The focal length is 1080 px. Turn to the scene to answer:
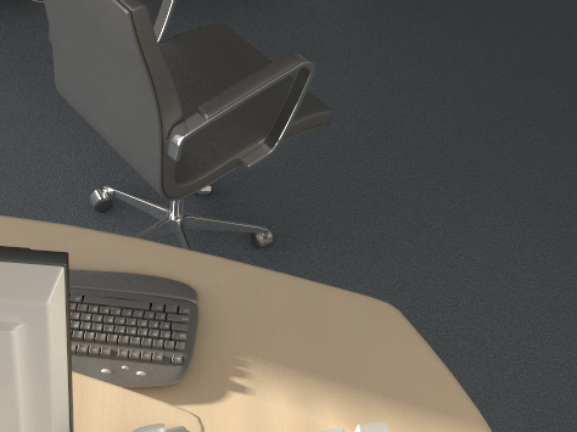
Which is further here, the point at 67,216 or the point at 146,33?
the point at 67,216

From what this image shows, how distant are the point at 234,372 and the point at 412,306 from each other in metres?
1.26

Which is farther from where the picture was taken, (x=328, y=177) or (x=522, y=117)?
(x=522, y=117)

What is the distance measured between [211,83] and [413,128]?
1.06 metres

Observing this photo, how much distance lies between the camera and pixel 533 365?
2.97 metres

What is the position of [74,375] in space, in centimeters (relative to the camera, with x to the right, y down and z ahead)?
(-33, 24, 167)

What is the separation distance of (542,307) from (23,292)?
2153 millimetres

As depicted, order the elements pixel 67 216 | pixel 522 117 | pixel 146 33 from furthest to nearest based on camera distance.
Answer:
1. pixel 522 117
2. pixel 67 216
3. pixel 146 33

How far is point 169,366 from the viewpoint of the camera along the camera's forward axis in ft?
6.14

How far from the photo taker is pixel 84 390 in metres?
1.65

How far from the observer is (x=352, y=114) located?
3707 millimetres

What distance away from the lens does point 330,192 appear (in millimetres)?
3397

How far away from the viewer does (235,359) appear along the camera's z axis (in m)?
1.93

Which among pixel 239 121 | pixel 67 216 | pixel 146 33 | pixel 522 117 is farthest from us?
pixel 522 117

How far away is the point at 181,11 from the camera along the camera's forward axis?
13.3 feet

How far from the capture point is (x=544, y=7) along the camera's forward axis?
14.4 ft

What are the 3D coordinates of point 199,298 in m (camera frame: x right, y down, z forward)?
(-0.17, 0.15, 2.02)

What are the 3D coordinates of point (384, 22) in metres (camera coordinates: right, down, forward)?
(0.37, -0.75, 4.17)

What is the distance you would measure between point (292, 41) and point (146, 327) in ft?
7.39

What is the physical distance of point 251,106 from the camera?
2781mm

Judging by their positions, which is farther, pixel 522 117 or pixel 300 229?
pixel 522 117

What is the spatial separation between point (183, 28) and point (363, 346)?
7.44 ft

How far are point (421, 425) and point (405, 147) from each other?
1.84m
